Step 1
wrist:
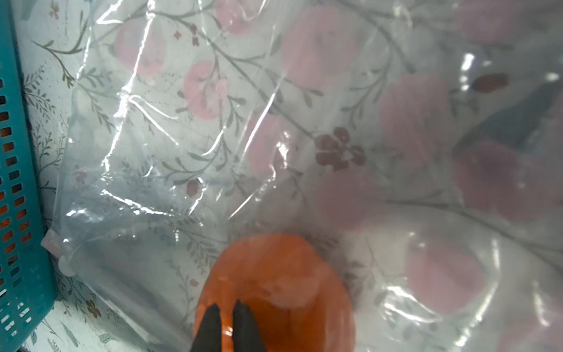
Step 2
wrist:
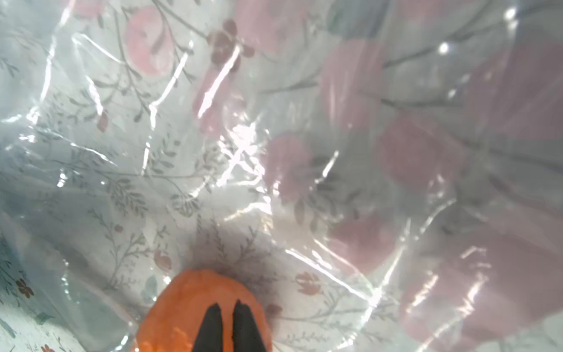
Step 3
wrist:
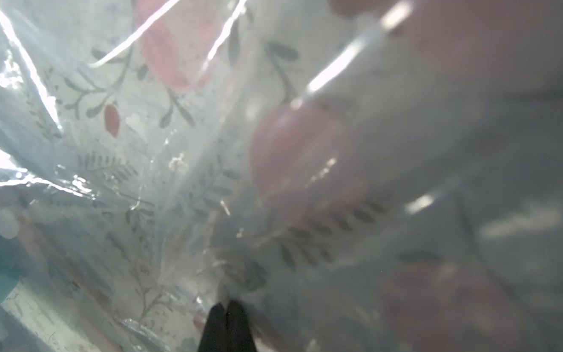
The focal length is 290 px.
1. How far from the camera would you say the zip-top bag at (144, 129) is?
7.9 centimetres
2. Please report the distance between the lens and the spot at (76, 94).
8.3 centimetres
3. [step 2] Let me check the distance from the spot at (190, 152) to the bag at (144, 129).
2.7 centimetres
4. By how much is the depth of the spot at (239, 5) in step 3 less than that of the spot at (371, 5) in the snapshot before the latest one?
4.5 centimetres
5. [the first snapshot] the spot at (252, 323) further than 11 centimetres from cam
no
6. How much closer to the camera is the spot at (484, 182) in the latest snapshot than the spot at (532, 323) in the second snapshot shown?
7.2 centimetres
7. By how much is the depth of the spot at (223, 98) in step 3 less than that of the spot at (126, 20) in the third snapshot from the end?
7.1 centimetres
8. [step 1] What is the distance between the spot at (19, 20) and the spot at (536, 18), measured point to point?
26.8 centimetres
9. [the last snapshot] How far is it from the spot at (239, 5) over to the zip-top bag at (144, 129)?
4.5 centimetres
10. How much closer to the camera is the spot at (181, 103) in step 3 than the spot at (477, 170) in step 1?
4.0 centimetres
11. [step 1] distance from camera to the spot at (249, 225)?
14.8 centimetres
